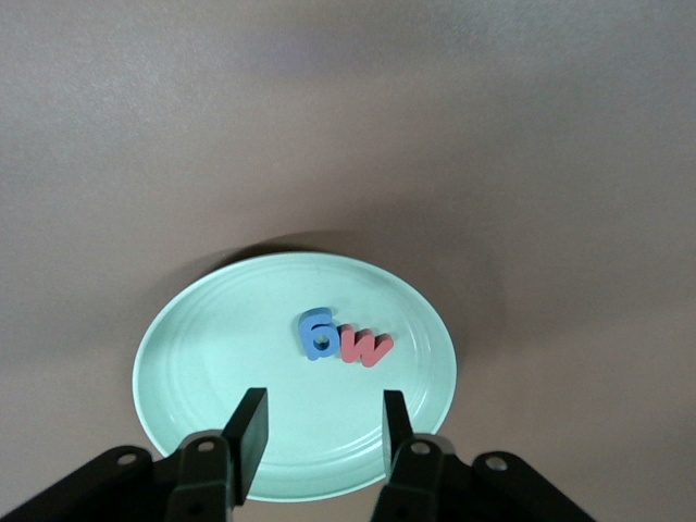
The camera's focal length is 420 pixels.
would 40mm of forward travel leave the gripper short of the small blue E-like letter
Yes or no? yes
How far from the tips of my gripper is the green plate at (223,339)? The gap from the gripper tips to the green plate is around 125mm.
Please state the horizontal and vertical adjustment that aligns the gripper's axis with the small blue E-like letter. To aim the arm at the small blue E-like letter, jog it 10mm left and 6mm up.
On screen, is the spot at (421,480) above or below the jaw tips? The spot at (421,480) appears below the jaw tips in the 2D image.
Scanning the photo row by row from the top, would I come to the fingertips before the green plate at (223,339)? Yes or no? No.
